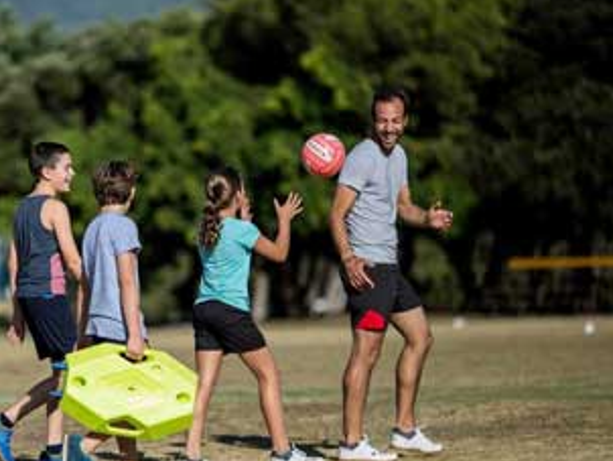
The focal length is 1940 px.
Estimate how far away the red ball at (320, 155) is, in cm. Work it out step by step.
Edge pixels: (300, 154), (346, 154)
True size: about 31.3 cm
Size in pixels = 346 - 300 = 46 px
Distance from the camera = focal length * true size / size in pixels = 1940 * 31.3 / 46 = 1320.0 cm
